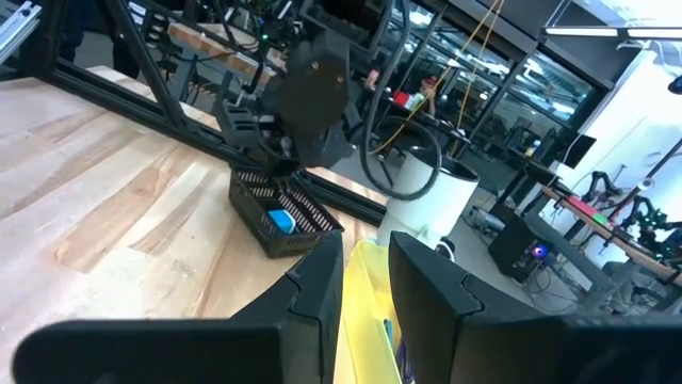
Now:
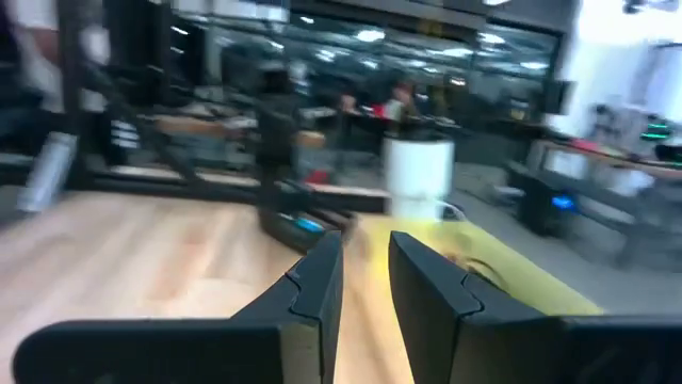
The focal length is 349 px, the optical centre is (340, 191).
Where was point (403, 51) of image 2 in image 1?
[443, 46]
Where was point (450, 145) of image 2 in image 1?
[475, 185]
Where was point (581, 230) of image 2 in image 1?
[543, 282]
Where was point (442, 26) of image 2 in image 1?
[490, 34]
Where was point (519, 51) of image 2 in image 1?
[552, 88]
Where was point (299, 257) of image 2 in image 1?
[261, 253]
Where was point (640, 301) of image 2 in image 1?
hidden
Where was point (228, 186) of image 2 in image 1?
[211, 132]
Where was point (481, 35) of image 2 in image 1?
[524, 59]
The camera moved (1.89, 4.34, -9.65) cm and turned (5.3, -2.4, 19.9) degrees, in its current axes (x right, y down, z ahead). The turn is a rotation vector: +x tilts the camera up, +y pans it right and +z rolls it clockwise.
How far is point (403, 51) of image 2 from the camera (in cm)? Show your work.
In image 1: (443, 46)
Lens distortion: small
Corrected for the turn = (443, 46) rotated by (-5.3, 2.4, -19.9) degrees = (406, 53)
Parallax in x = 406 − 403 = 3 px, too small to triangulate
Estimated depth ≈ 424.4 cm
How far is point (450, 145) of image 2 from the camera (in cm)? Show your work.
In image 1: (475, 185)
Lens distortion: small
Corrected for the turn = (475, 185) rotated by (-5.3, 2.4, -19.9) degrees = (487, 168)
Parallax in x = 487 − 450 = 37 px
Pixels from centre = 487 − 340 = 147 px
Depth = (focal length × move right − pixels from centre × move ahead) ÷ parallax = (349 × 1.89 − 147 × (-9.65)) ÷ 37 = (659.61 − (-1418.55)) ÷ 37 = 2078.16 ÷ 37 = 56.2 cm
